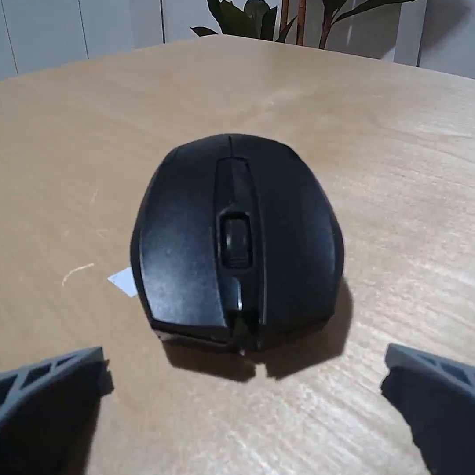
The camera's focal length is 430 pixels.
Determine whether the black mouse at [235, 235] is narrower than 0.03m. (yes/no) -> no
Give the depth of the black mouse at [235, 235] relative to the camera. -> 12.2cm
